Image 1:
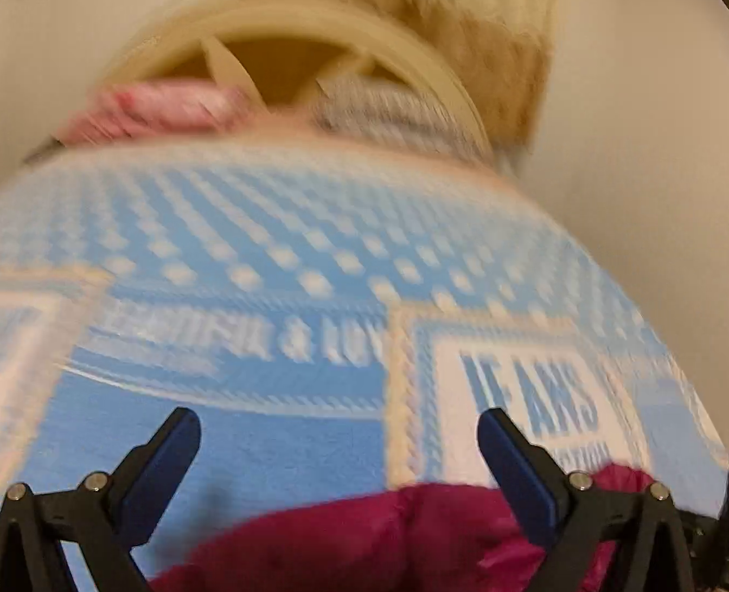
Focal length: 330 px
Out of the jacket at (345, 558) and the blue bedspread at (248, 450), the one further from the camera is the blue bedspread.
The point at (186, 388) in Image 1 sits 0.207 m from the camera.
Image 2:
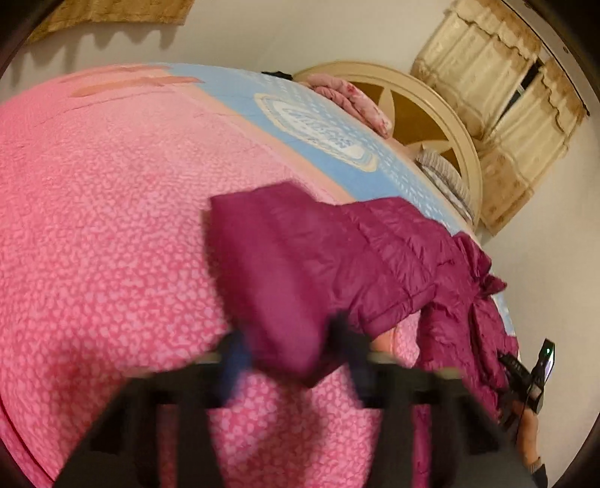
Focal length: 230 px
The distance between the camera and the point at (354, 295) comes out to 0.156 m.
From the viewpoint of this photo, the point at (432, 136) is 1.300 m away.
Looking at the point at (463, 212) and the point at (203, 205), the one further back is the point at (463, 212).
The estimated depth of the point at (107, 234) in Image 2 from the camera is 0.093 m.
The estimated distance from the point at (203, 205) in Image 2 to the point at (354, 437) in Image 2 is 0.178 m.
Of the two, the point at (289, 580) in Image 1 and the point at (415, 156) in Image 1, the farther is the point at (415, 156) in Image 1.
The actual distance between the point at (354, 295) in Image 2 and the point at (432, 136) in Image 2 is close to 1.776 m.
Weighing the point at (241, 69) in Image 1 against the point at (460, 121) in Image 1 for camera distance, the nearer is the point at (241, 69) in Image 1.
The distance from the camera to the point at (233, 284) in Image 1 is 0.309 m.
